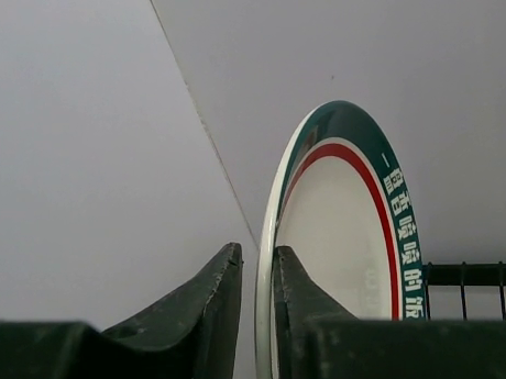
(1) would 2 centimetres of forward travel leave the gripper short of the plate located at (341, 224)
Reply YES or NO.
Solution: YES
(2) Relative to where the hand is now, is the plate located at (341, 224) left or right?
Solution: right
